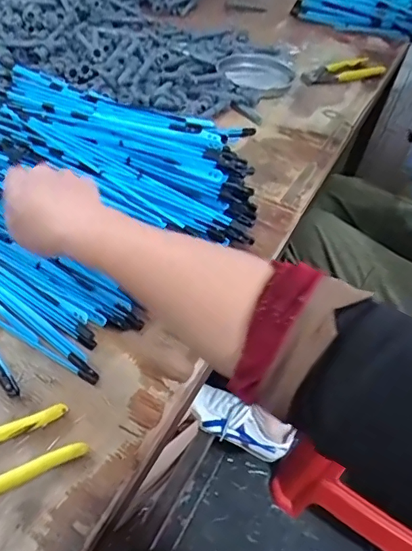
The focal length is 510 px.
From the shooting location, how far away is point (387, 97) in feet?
5.120

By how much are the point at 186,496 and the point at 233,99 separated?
2.739ft

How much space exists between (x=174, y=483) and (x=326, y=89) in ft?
2.544

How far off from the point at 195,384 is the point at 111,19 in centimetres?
87.4

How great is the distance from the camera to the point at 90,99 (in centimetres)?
59.5

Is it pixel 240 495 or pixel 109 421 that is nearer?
pixel 109 421

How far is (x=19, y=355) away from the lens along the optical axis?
0.421 meters

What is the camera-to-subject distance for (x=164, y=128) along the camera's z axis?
549mm

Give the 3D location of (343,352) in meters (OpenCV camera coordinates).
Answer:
(0.073, 0.043, 0.279)

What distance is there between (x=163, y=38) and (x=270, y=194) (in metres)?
0.516

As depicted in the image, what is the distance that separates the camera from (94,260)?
1.209 feet

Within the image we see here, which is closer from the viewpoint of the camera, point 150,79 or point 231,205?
point 231,205

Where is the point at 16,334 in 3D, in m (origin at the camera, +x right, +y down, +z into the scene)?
(-0.167, 0.053, 0.427)

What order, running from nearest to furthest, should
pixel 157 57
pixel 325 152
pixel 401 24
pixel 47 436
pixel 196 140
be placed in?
pixel 47 436
pixel 196 140
pixel 325 152
pixel 157 57
pixel 401 24

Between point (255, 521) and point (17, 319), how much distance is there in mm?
917

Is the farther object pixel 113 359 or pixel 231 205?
pixel 231 205

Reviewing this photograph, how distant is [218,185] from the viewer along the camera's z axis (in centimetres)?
53.6

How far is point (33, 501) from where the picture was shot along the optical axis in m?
0.330

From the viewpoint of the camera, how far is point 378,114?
163.3 centimetres

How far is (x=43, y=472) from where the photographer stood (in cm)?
34.5

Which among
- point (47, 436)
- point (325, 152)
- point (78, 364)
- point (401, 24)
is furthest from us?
point (401, 24)

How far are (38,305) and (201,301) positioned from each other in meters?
0.181

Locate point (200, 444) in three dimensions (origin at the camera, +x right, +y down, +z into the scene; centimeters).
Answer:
(-1.3, 36.8, 106.5)
